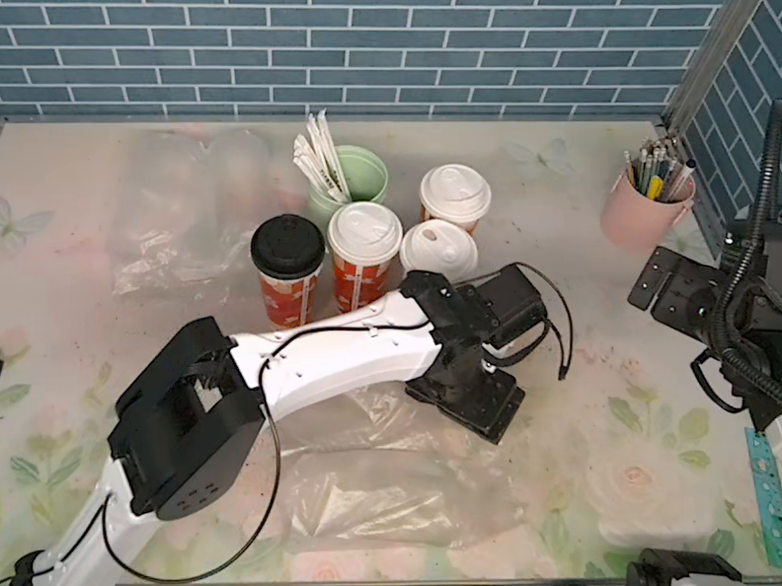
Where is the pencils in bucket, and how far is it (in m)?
(664, 171), 0.965 m
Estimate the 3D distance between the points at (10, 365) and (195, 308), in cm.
24.9
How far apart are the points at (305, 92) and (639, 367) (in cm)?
65.4
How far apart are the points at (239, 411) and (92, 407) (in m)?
0.491
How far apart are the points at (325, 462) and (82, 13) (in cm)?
73.4
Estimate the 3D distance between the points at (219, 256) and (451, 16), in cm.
50.7
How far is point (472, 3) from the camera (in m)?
1.097
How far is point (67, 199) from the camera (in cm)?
111.4
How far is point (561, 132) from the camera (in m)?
1.229
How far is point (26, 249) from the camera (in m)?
1.075
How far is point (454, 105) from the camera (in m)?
1.263
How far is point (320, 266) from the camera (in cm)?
85.9
